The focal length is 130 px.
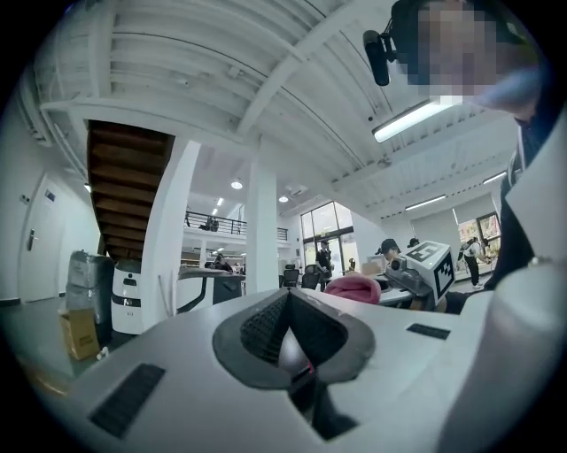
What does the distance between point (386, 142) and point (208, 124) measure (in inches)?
88.73

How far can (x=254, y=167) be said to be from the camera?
1452 mm

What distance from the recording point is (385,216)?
4496 mm

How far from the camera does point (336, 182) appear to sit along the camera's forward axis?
7.884ft

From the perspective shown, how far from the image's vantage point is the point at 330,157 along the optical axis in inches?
73.92

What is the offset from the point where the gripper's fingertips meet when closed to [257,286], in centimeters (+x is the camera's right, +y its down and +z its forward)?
(-23.1, 44.8, 88.5)

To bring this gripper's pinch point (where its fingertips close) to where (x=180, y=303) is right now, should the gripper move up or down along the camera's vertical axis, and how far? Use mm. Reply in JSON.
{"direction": "down", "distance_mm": 726}

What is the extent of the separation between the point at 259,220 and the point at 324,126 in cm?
134.6

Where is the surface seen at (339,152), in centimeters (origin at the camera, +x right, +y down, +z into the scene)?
(79.8, -104.3, 176.7)

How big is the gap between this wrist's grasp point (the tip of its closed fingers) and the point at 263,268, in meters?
1.03

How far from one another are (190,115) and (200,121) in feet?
0.45

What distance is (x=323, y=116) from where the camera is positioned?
1.24 meters

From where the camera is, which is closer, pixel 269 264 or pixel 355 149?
pixel 269 264

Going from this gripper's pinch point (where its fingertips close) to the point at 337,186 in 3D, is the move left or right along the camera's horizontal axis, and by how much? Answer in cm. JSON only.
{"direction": "right", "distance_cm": 97.5}

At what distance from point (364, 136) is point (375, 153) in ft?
1.41

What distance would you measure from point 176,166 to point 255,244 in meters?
1.05

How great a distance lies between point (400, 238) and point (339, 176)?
394.4cm

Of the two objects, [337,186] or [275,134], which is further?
[337,186]

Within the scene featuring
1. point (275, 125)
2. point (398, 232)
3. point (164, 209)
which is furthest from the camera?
point (398, 232)

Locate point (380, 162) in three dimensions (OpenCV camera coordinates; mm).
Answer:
(1196, -769, 1399)

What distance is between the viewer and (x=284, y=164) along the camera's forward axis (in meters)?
1.73

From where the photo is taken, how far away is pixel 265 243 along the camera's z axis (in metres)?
1.15

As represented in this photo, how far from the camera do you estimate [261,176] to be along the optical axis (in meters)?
1.33

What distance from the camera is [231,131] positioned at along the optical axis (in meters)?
1.19

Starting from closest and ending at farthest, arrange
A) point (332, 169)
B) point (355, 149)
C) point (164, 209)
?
point (164, 209)
point (355, 149)
point (332, 169)

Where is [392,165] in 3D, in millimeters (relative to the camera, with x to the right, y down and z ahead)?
(1624, -884, 1617)

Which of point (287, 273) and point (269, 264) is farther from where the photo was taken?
point (287, 273)
